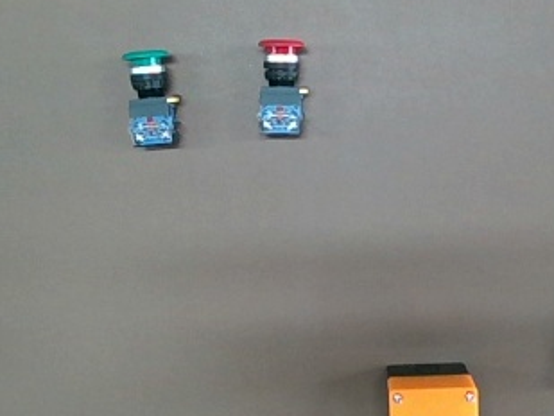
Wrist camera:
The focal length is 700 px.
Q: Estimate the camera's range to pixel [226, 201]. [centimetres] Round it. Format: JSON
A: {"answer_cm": 62}
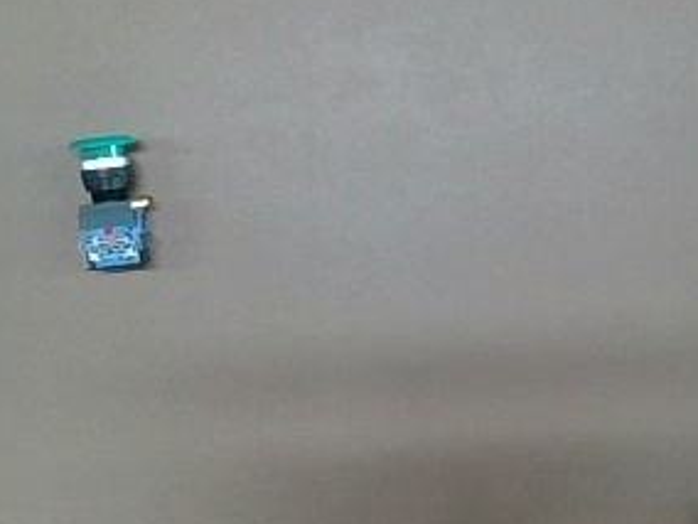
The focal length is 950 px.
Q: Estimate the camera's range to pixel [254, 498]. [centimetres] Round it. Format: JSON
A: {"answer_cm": 60}
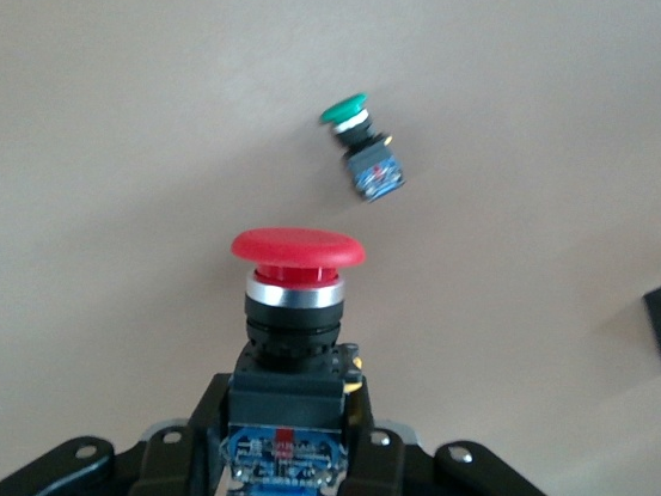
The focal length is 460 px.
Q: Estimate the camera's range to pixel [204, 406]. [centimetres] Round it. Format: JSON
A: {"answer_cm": 14}
